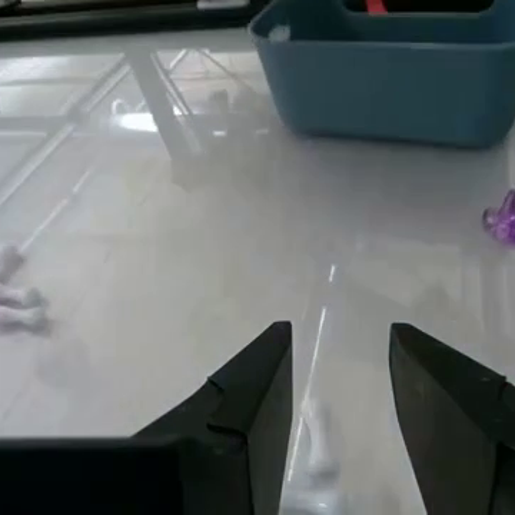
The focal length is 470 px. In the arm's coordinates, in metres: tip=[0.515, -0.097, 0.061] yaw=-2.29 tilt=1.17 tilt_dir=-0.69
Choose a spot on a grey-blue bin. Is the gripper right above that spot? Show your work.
Grey-blue bin: pixel (402, 65)
Spot straight below the gripper: (347, 451)
Gap right in the image ≈ 0.040 m
Gap up in the image ≈ 0.159 m
Image right, in the arm's axes = (cos(yaw), sin(yaw)) = (cos(-2.29), sin(-2.29)) = (-0.659, -0.752)
Image up, in the arm's axes = (-sin(yaw), cos(yaw)) = (0.752, -0.659)
Move = gap right · image right + gap up · image up = 0.040 · (-0.659, -0.752) + 0.159 · (0.752, -0.659) = (0.093, -0.135) m
New position = tip + move = (0.515, -0.097) + (0.093, -0.135) = (0.608, -0.232) m
Length of the move = √(0.093² + (-0.135)²) = 0.164 m
Lined up (within 0.02 m)? 0.164 ≥ 0.02, so no
